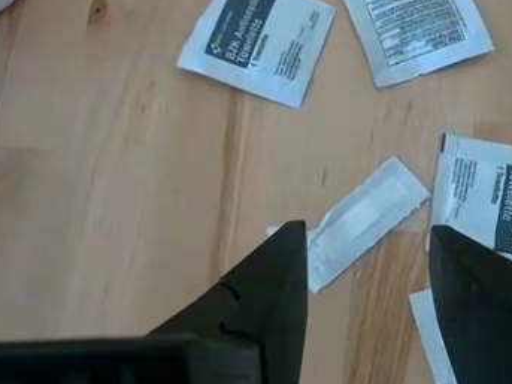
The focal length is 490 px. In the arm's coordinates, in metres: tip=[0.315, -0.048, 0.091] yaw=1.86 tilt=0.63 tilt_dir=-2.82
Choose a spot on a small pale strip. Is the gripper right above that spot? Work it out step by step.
Small pale strip: at (361, 218)
Going straight down, the gripper lands at: (360, 267)
Error right in the picture ≈ 0.002 m
Error up in the picture ≈ 0.019 m
Picture right, in the arm's axes = (cos(yaw), sin(yaw)) = (cos(1.86), sin(1.86)) = (-0.285, 0.958)
Picture up, in the arm's axes = (-sin(yaw), cos(yaw)) = (-0.958, -0.285)
Move = error right × picture right + error up × picture up = 0.002 × (-0.285, 0.958) + 0.019 × (-0.958, -0.285) = (-0.019, -0.003) m
Goal = tip + move = (0.315, -0.048) + (-0.019, -0.003) = (0.296, -0.051) m
Length of the move = √((-0.019)² + (-0.003)²) = 0.019 m
Lined up (within 0.02 m)? 0.019 < 0.02, so yes
